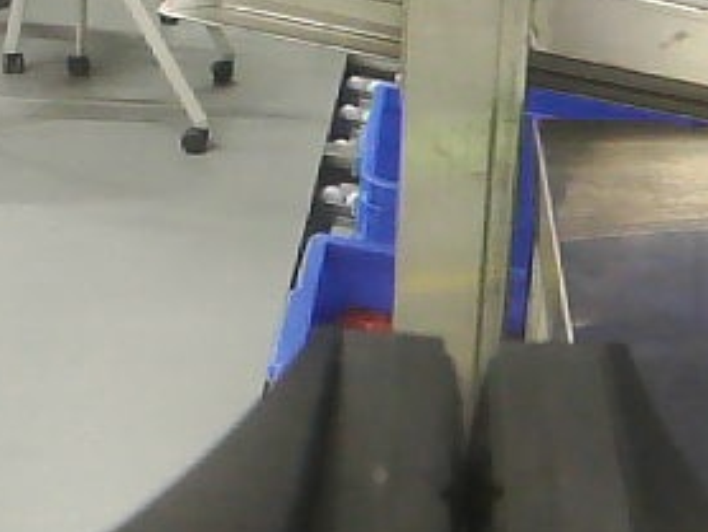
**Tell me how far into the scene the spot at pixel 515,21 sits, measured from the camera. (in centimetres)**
The spot at pixel 515,21 sits 62.9 centimetres from the camera.

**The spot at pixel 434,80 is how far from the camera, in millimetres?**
From the lens, the spot at pixel 434,80 is about 642 millimetres away.

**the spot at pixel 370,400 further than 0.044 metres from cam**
Yes.

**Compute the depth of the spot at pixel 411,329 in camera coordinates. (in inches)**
The spot at pixel 411,329 lies at roughly 26.5 inches from the camera.

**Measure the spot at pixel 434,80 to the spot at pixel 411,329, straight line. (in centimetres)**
The vector from the spot at pixel 434,80 to the spot at pixel 411,329 has a length of 13.3 centimetres.

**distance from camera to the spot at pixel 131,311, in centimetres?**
Relative to the camera, the spot at pixel 131,311 sits at a depth of 185.9 centimetres.

